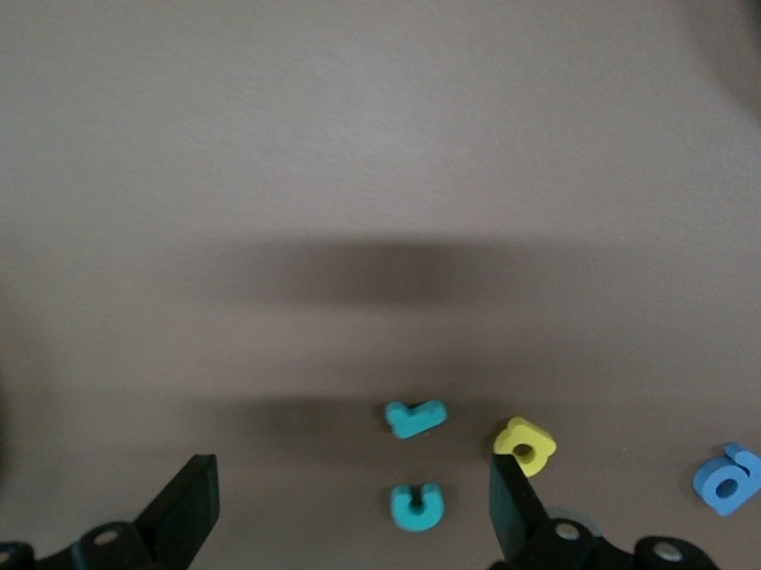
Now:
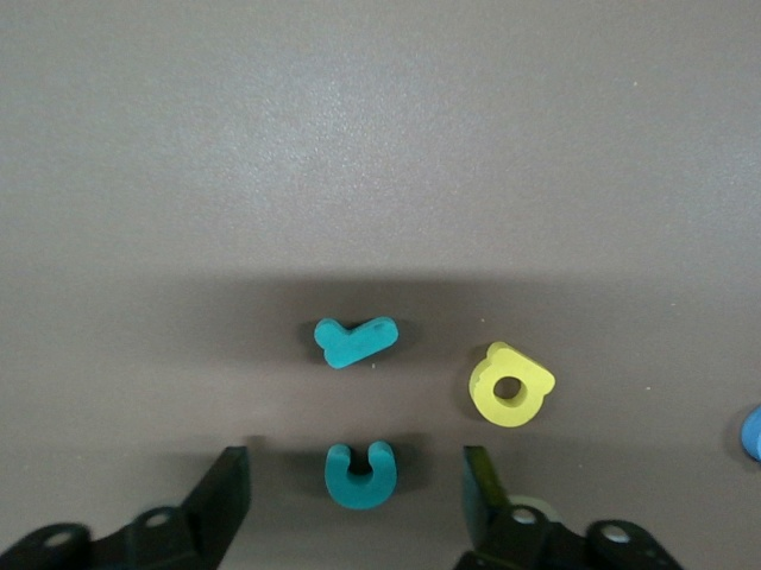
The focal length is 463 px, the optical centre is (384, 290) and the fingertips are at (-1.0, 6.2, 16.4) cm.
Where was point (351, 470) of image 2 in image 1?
[411, 503]
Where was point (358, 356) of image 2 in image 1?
[417, 430]
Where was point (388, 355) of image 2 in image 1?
[438, 429]
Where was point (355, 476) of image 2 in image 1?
[413, 507]
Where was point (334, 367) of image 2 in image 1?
[400, 437]
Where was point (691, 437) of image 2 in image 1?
[656, 483]
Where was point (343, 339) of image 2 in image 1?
[407, 419]
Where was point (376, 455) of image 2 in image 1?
[428, 492]
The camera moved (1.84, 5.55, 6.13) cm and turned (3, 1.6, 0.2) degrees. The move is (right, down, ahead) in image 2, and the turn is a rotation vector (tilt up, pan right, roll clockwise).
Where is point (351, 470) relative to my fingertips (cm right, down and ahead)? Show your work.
Match in image 1: (411, 503)
Lens distortion: small
Without the rotation = (411, 503) rotated by (-3, -1.6, -0.2) degrees = (399, 533)
Disparity in y = 533 - 470 = 63 px
Pixels from centre = 533 - 290 = 243 px
Depth = (focal length * move down - pixels from centre * move ahead) / disparity = (463 * 5.55 - 243 * 6.13) / 63 = (2569.65 - 1489.59) / 63 = 1080.06 / 63 = 17.1 cm
Right of the camera = (x - centre x) * depth / focal length = (351 - 384) * 17.1 / 463 = -1.2 cm
Down from the camera = (y - centre y) * depth / focal length = (470 - 290) * 17.1 / 463 = 6.6 cm
From the fingertips = (right, down, depth) - fingertips = (-1.2, 6.6, 17.1) - (-1.0, 6.2, 16.4) = (-0.2, 0.4, 0.7) cm
Between the fingers? maybe
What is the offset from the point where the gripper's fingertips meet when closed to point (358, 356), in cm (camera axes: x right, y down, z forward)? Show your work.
Match in image 1: (417, 430)
Lens distortion: small
Without the rotation = (417, 430) rotated by (-3, -1.6, -0.2) degrees = (405, 457)
Disparity in y = 457 - 356 = 101 px
Pixels from centre = 457 - 290 = 167 px
Depth = (focal length * move down - pixels from centre * move ahead) / disparity = (463 * 5.55 - 167 * 6.13) / 101 = (2569.65 - 1023.71) / 101 = 1545.94 / 101 = 15.3 cm
Right of the camera = (x - centre x) * depth / focal length = (358 - 384) * 15.3 / 463 = -0.9 cm
Down from the camera = (y - centre y) * depth / focal length = (356 - 290) * 15.3 / 463 = 2.2 cm
From the fingertips = (right, down, depth) - fingertips = (-0.9, 2.2, 15.3) - (-1.0, 6.2, 16.4) = (0.1, -4.0, -1.1) cm
Between the fingers? no
